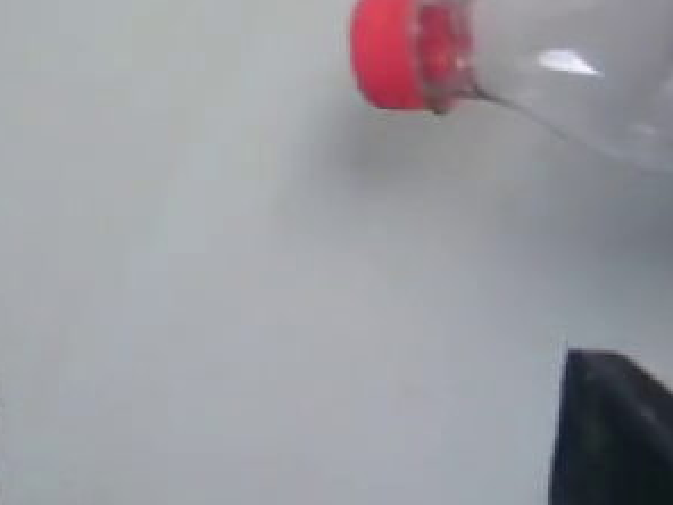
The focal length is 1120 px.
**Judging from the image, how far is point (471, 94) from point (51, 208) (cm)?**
18.6 cm.

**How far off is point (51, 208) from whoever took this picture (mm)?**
388 mm.

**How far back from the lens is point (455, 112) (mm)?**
300 mm.

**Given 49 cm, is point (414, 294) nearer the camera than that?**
Yes.

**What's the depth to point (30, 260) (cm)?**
39.9 cm.

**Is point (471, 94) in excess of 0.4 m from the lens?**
No.

